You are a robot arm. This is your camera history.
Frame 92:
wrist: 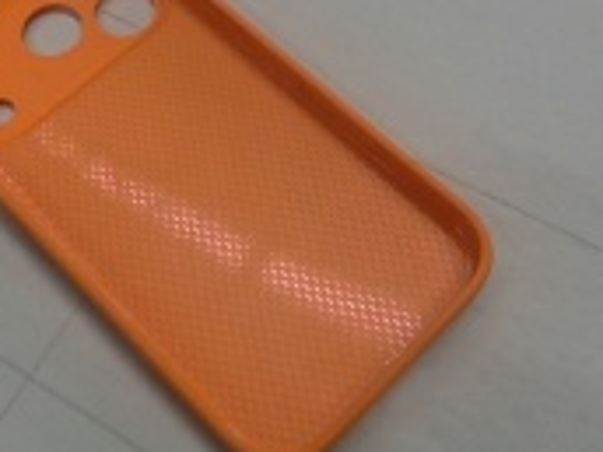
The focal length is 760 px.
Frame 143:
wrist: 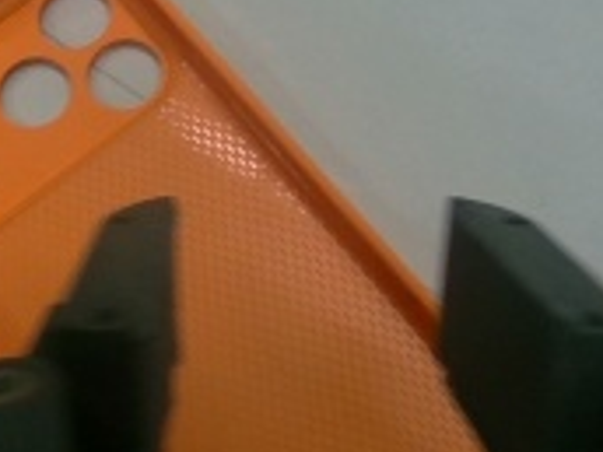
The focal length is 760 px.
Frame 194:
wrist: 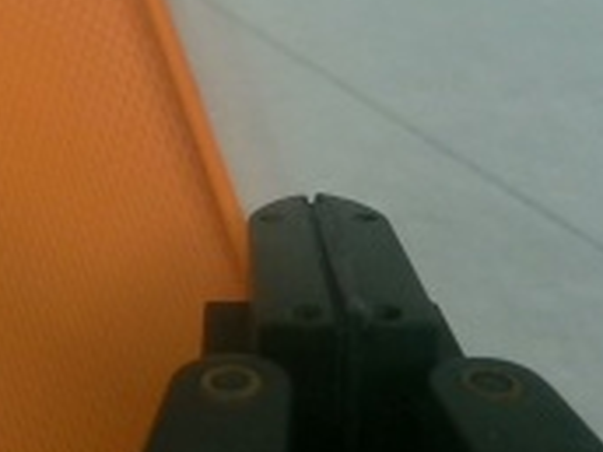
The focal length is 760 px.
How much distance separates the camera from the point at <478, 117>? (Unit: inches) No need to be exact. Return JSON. {"answer_in": 5}
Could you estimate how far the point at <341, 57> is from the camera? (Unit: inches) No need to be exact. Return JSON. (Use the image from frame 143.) {"answer_in": 7}
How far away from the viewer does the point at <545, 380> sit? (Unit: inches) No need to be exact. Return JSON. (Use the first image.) {"answer_in": 7}
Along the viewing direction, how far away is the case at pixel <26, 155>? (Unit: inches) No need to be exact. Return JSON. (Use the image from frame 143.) {"answer_in": 6}
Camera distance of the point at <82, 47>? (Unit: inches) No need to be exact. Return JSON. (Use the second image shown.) {"answer_in": 7}
